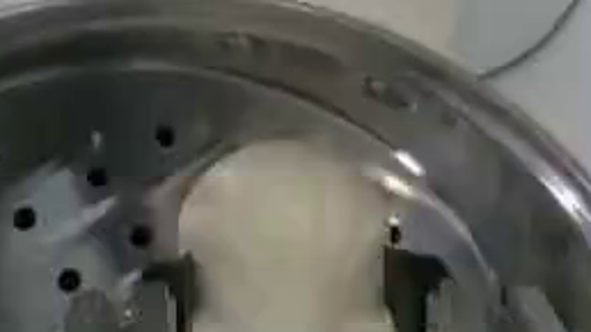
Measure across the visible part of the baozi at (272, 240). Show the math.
True size ≈ 5.5 cm
Edges: (177, 242), (385, 238)
Apparent size = √((385 - 177)² + (242 - 238)²) = 208 px
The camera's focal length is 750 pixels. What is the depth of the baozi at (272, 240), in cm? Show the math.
Distance = focal length · true size / apparent size = 750 · 5.5 / 208 = 19.8 cm
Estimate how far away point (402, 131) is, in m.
0.208
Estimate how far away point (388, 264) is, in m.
0.191
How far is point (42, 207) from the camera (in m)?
0.224
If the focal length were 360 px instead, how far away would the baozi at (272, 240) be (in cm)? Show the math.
Distance = focal length · true size / apparent size = 360 · 5.5 / 208 = 9.5 cm
